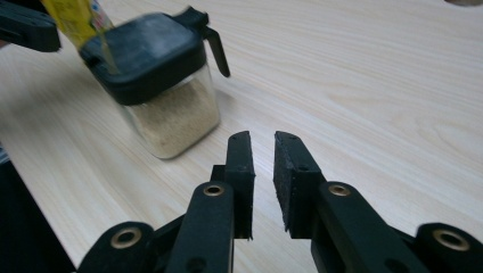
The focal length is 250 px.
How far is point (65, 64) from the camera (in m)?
0.338
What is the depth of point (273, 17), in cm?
35.7
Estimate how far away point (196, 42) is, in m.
0.166
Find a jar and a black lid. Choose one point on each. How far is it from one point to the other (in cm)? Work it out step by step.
Jar: at (158, 87), depth ≈ 16.0 cm
Black lid: at (156, 48), depth ≈ 16.2 cm
Offset across the image ≈ 2.6 cm
Depth offset = 16.2 - 16.0 = 0.2 cm
Straight-line distance = √(offset across the image² + depth offset²) = √(2.6² + 0.2²) = 2.6 cm
